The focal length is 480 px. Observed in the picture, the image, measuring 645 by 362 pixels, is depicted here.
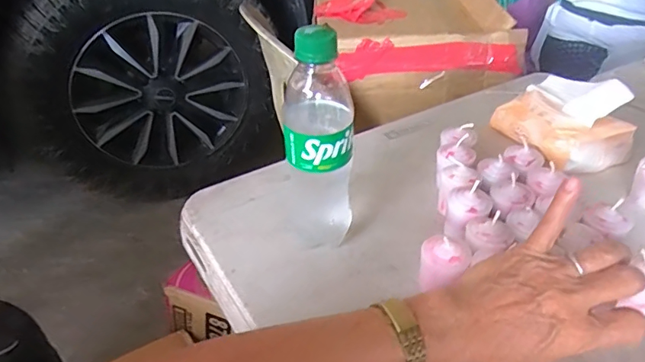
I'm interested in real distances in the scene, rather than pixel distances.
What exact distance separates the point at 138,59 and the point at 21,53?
280 mm

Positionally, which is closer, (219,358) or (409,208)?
(219,358)

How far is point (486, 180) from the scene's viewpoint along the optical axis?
17.86 inches

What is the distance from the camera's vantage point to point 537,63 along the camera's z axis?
1393 millimetres

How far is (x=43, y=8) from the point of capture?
1208mm

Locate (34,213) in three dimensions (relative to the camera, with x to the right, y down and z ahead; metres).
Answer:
(-1.050, 0.120, 1.785)

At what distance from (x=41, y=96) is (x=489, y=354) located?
139.3 centimetres

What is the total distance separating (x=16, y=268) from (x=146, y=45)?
0.821 m

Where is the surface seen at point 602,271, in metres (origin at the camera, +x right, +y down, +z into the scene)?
(0.184, 0.060, 0.314)

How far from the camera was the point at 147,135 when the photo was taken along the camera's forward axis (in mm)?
1555

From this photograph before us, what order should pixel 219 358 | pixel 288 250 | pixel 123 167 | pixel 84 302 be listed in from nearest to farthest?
pixel 219 358
pixel 288 250
pixel 84 302
pixel 123 167

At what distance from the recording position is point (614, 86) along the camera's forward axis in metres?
0.524

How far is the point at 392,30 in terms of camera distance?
0.812m

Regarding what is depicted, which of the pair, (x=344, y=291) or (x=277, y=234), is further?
(x=277, y=234)

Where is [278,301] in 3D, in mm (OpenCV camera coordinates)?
(-36, 100, 400)

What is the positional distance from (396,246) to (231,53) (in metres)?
1.197

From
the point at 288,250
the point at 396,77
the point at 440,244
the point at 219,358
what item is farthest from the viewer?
the point at 396,77

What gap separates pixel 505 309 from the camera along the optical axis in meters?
0.319

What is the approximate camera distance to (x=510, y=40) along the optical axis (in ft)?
2.602

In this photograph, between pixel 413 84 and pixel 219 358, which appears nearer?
pixel 219 358

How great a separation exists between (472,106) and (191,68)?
41.41 inches

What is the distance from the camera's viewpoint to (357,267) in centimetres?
42.4

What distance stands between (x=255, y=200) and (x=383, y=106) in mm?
450
